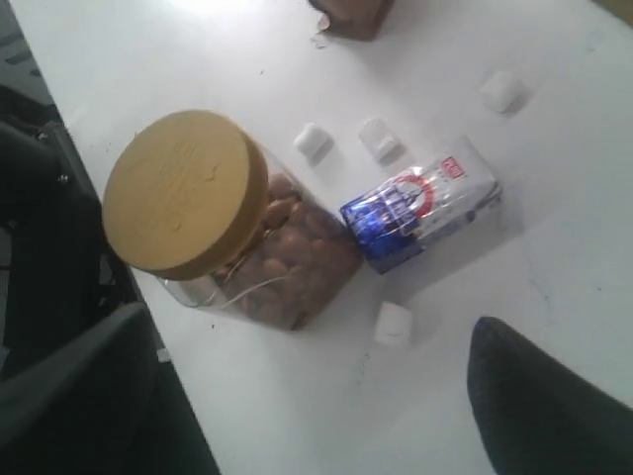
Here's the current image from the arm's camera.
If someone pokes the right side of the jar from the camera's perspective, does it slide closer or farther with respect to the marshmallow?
farther
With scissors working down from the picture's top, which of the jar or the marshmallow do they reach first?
the jar
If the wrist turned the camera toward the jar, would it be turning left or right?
left
